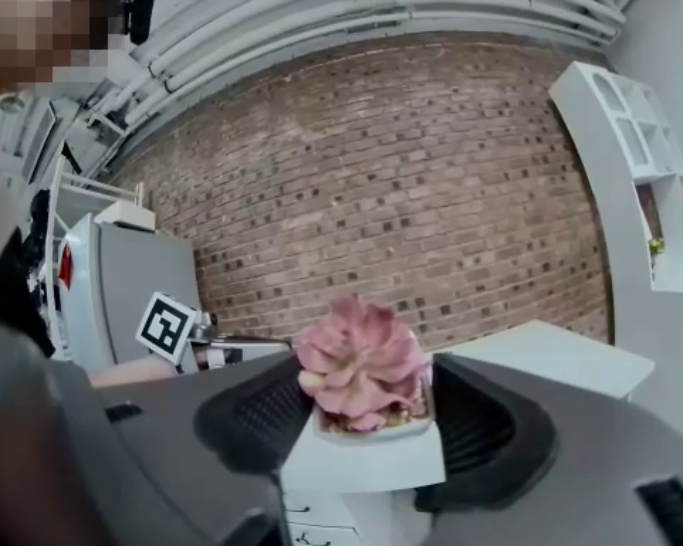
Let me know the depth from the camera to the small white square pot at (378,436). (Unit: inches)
About 3 inches
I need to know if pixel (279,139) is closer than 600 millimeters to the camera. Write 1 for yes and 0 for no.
0
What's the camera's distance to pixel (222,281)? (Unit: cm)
About 109 centimeters
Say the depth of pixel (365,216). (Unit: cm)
About 91 centimeters
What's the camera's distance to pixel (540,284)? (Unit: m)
About 0.74 meters
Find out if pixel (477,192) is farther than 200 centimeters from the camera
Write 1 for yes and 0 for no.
0
